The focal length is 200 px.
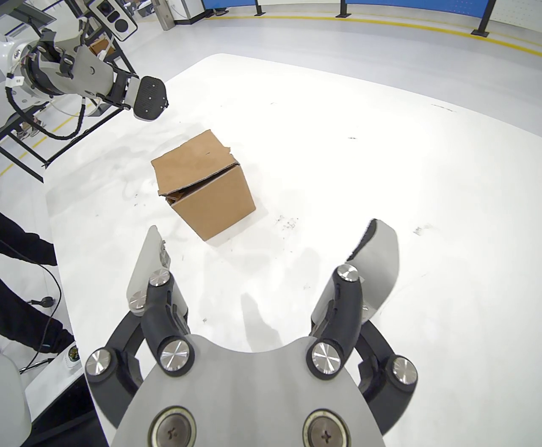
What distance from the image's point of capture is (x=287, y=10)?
8.107ft

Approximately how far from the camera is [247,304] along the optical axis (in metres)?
0.21

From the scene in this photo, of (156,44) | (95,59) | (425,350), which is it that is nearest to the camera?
(425,350)

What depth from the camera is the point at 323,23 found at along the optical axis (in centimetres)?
210.4

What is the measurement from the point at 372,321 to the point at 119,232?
1.133 ft

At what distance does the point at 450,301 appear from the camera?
164 mm

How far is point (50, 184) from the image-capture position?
44.9cm

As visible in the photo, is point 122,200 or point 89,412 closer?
point 122,200

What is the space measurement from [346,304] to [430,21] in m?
2.90

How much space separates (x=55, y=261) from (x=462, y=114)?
1.50 metres

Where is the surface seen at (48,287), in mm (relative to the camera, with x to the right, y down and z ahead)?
(-1221, 398, 1190)

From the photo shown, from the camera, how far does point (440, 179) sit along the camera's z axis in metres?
0.22

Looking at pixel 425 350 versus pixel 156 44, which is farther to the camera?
pixel 156 44

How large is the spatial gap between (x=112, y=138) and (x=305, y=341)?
58.8 centimetres

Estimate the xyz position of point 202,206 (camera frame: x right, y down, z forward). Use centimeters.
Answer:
(-5.7, -1.4, 22.2)

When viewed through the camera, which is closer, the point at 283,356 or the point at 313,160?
the point at 283,356

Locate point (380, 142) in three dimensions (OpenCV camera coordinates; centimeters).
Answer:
(17.7, -10.9, 27.3)

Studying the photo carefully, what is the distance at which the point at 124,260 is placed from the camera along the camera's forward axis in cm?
28.1

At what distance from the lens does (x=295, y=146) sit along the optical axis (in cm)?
31.0

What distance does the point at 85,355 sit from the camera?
22.5 centimetres

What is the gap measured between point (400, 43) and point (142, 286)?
248.3cm

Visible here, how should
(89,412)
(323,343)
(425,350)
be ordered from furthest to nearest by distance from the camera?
(89,412)
(425,350)
(323,343)

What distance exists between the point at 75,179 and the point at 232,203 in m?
0.41
